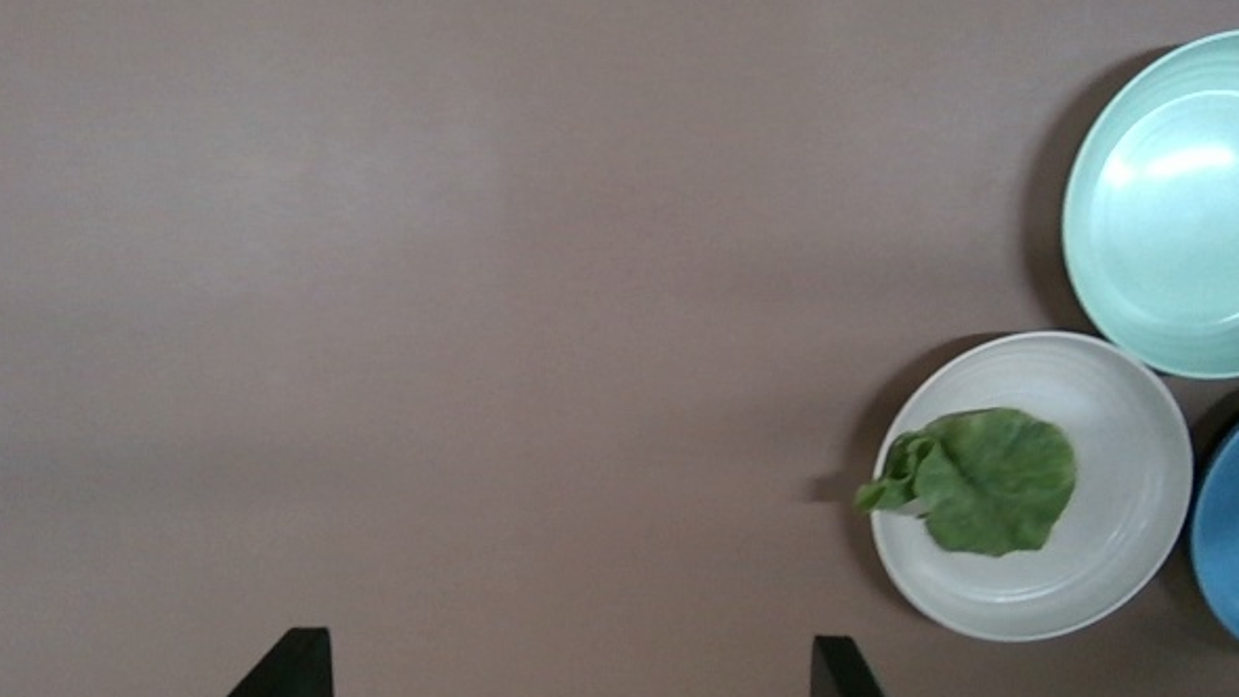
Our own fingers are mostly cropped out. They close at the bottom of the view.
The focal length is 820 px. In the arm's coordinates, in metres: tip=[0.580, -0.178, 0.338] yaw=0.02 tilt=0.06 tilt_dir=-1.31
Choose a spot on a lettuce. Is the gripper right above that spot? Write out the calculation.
Lettuce: pixel (979, 477)
Where the gripper would land: (599, 386)
Offset right in the image ≈ 0.232 m
Offset up in the image ≈ -0.060 m
Image right, in the arm's axes = (cos(yaw), sin(yaw)) = (cos(0.02), sin(0.02)) = (1.000, 0.020)
Image up, in the arm's axes = (-sin(yaw), cos(yaw)) = (-0.020, 1.000)
Move = offset right × image right + offset up × image up = 0.232 × (1.000, 0.020) + (-0.060) × (-0.020, 1.000) = (0.233, -0.055) m
New position = tip + move = (0.580, -0.178) + (0.233, -0.055) = (0.813, -0.233) m
Length of the move = √(0.233² + (-0.055)²) = 0.239 m
Lined up (within 0.02 m)? 0.239 ≥ 0.02, so no
